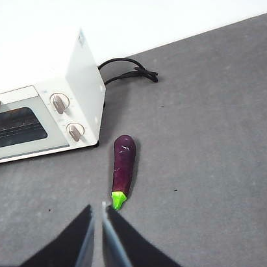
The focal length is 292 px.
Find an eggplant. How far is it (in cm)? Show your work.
Pixel: (122, 165)
Edge pixels: (113, 172), (133, 173)
Apparent size = sqrt((133 - 113)^2 + (173 - 172)^2) = 20 px
Physical size: about 3.8 cm
Distance = focal length * physical size / apparent size = 292 * 3.8 / 20 = 55.5 cm
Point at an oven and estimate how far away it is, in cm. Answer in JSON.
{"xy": [18, 84], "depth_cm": 53.6}
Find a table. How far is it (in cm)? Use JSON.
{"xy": [213, 130], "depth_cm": 57.8}
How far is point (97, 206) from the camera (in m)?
0.546
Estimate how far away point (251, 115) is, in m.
0.569
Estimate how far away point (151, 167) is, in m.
0.565
